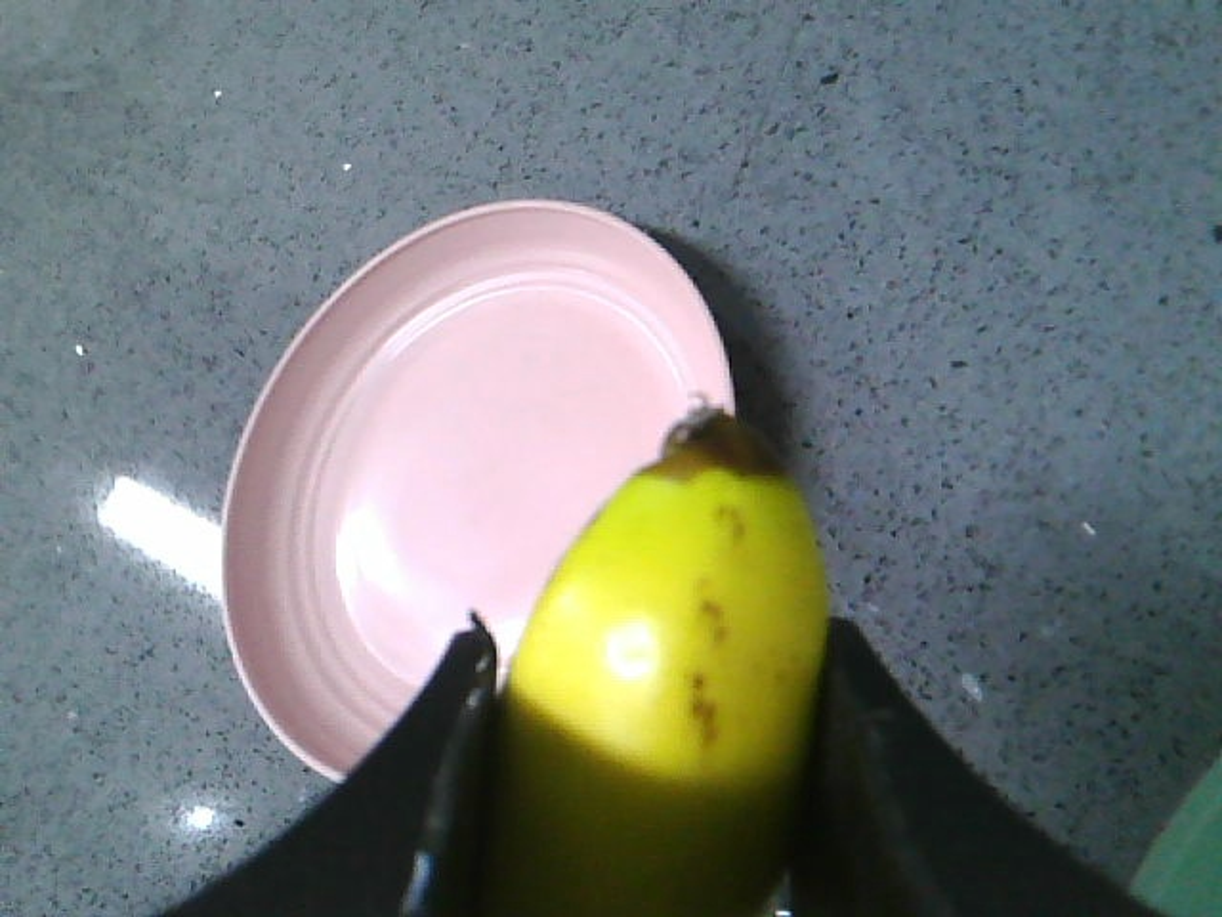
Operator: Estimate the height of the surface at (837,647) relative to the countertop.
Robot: 15.6 cm
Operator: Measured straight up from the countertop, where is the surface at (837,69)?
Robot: 0.0 cm
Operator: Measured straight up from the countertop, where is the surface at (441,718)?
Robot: 18.0 cm
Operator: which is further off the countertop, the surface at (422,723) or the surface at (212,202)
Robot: The surface at (422,723)
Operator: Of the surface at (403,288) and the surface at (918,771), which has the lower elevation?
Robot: The surface at (403,288)
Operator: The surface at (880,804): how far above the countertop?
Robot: 17.2 cm
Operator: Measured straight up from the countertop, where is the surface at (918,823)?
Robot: 17.5 cm
